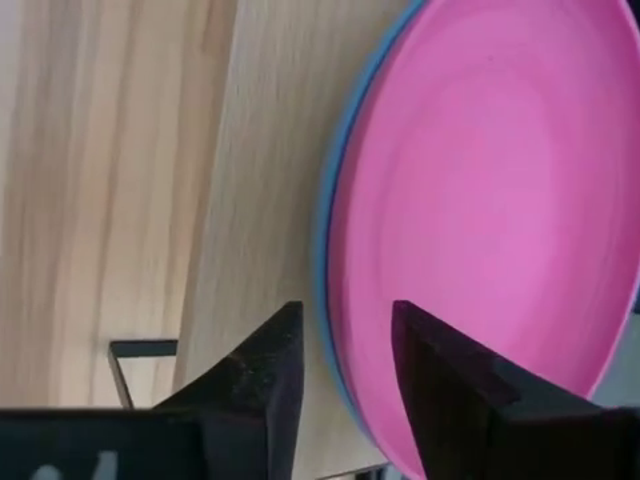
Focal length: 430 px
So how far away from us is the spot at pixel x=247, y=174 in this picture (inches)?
5.6 inches

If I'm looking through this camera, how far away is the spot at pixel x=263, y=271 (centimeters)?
15.0 centimeters

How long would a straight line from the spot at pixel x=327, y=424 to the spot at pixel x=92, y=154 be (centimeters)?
19.3 centimeters

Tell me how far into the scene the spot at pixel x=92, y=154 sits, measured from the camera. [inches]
9.5 inches

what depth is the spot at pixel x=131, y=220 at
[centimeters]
25.9 centimeters

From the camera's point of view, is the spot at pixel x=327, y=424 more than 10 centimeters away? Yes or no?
yes

